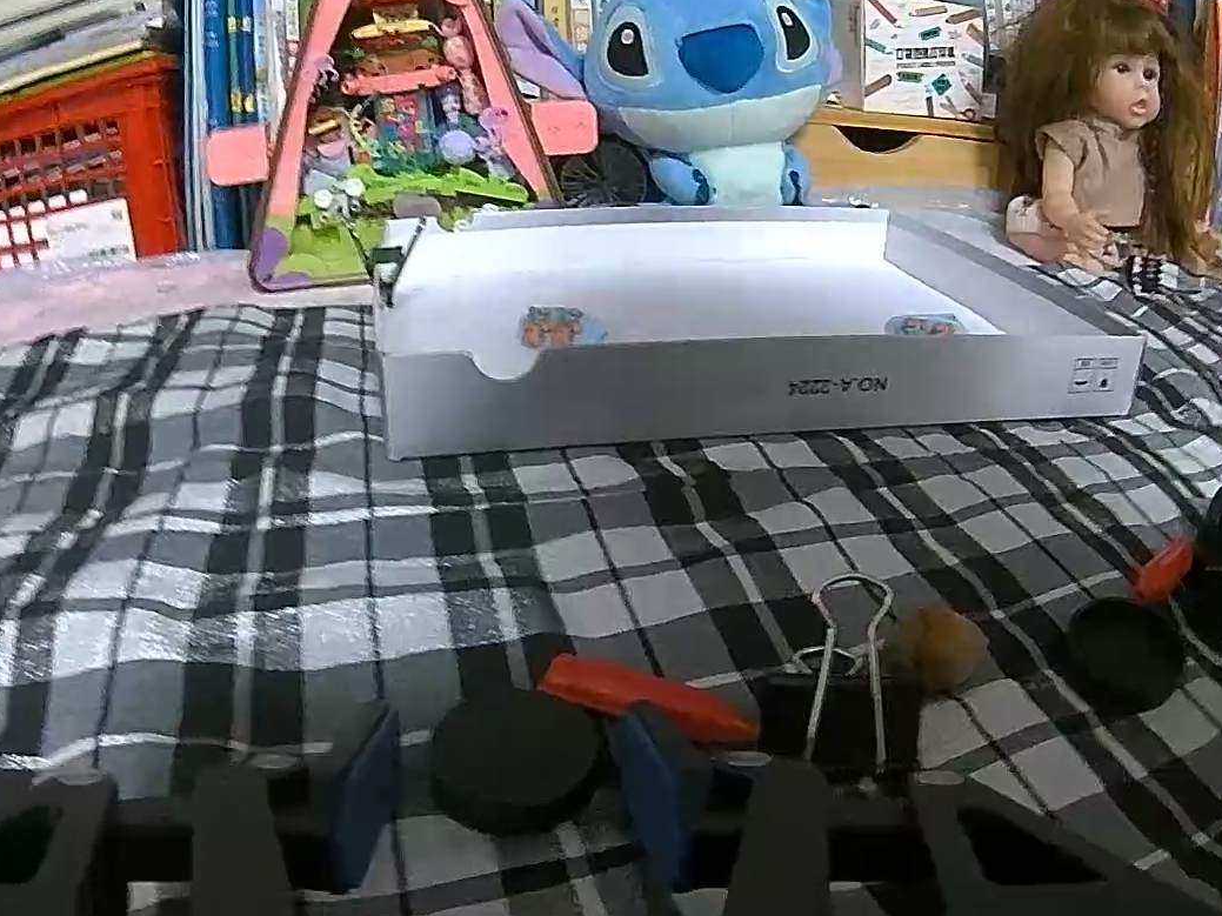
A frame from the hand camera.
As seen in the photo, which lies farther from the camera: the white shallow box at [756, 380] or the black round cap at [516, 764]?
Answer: white shallow box
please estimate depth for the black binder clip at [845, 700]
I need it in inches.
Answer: 6.5
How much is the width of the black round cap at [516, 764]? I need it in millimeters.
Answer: 32
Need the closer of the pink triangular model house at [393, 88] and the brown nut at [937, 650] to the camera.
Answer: brown nut
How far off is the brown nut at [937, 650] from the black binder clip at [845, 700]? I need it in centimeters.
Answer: 2.6
